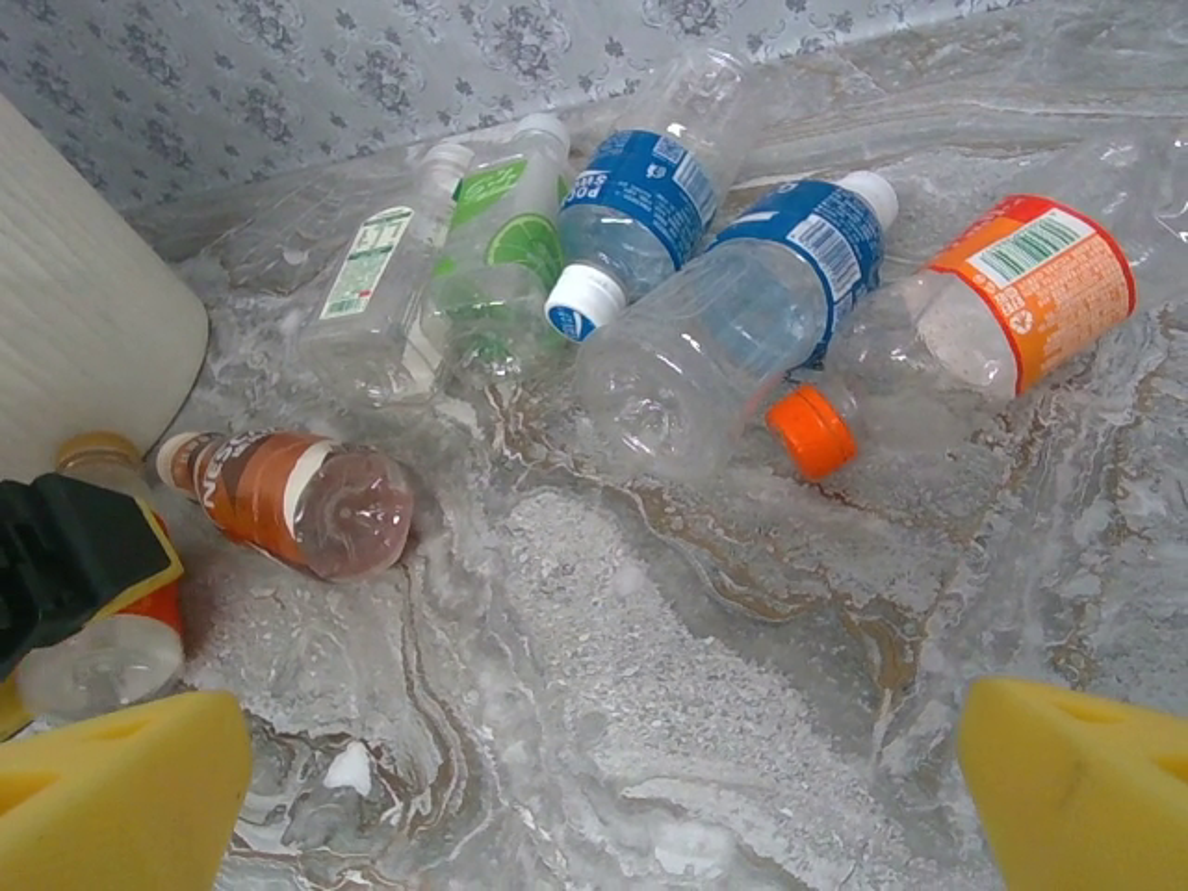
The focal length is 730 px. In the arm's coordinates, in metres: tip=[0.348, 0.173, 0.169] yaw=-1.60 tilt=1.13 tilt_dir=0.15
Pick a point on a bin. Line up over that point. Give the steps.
Bin: at (75, 316)
Spot straight below the gripper: (793, 871)
Gap right in the image ≈ -0.317 m
Gap up in the image ≈ 0.262 m
Image right, in the arm's axes = (cos(yaw), sin(yaw)) = (cos(-1.60), sin(-1.60)) = (-0.029, -1.000)
Image up, in the arm's axes = (-sin(yaw), cos(yaw)) = (1.000, -0.029)
Move = gap right * image right + gap up * image up = -0.317 * (-0.029, -1.000) + 0.262 * (1.000, -0.029) = (0.271, 0.309) m
Goal = tip + move = (0.348, 0.173) + (0.271, 0.309) = (0.619, 0.482) m
Length of the move = sqrt(0.271^2 + 0.309^2) = 0.411 m
Lined up before the move (within 0.02 m)? 0.411 >= 0.02, so no
